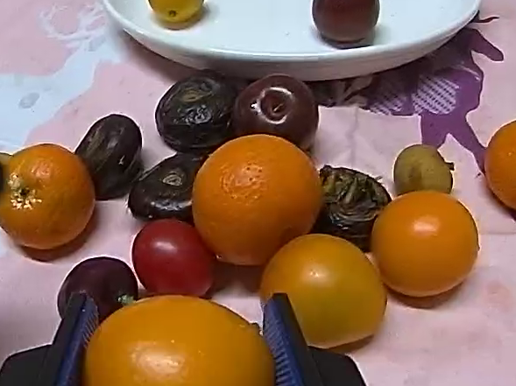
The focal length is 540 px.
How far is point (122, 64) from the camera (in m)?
0.327
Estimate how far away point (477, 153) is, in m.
0.232
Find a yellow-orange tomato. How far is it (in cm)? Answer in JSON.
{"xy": [323, 291], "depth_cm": 15.8}
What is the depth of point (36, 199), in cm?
20.6
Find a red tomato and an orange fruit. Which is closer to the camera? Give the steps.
Red tomato: pixel (172, 257), depth ~ 18.3 cm
Orange fruit: pixel (179, 375), depth ~ 9.7 cm
Comparison: 9.7 < 18.3
Closer to the camera: orange fruit
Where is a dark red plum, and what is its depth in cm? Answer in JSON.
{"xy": [345, 8], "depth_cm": 28.3}
